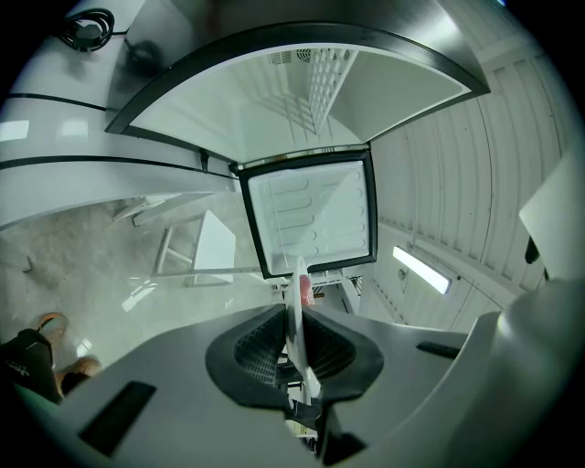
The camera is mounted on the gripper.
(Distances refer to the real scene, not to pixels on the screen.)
Between the point at (285, 202) and the point at (380, 291), the distance is 395.9 cm.
The distance from the camera to the point at (214, 260) exceeds that to the point at (285, 336) by 68.3 cm.
Weighing the point at (358, 189) against the point at (402, 227) for camera distance, the nearer is the point at (358, 189).
The range from the camera to the point at (380, 291) is 318.6 cm.
The point at (325, 279) has a depth from the camera of 352.9 cm.
The direct distance between the point at (325, 279) and the point at (358, 189) works out to 342.4 cm.
